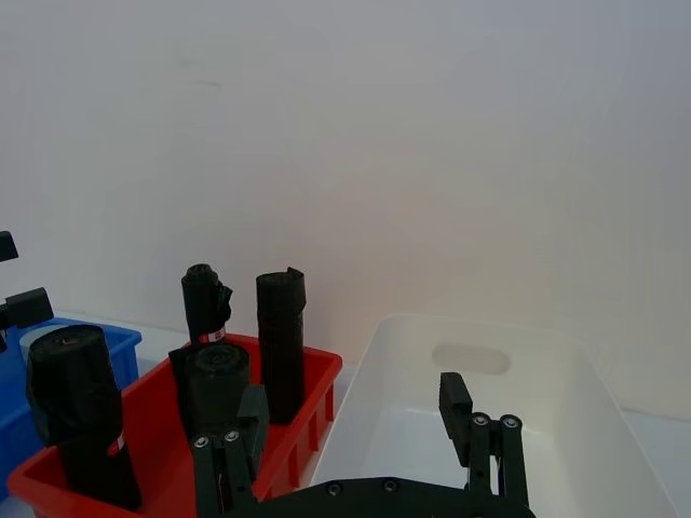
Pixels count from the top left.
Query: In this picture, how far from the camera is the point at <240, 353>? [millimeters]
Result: Approx. 282 millimetres
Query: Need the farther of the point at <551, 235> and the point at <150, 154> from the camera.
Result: The point at <150, 154>
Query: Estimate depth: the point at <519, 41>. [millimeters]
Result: Approx. 402 millimetres
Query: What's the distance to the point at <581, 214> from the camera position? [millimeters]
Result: Approx. 435 millimetres
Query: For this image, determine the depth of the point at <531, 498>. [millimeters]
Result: Approx. 372 millimetres
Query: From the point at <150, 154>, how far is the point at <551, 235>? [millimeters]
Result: Approx. 507 millimetres
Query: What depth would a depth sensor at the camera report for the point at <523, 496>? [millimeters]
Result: Approx. 120 millimetres
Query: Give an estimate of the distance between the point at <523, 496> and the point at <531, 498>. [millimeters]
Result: Approx. 312 millimetres
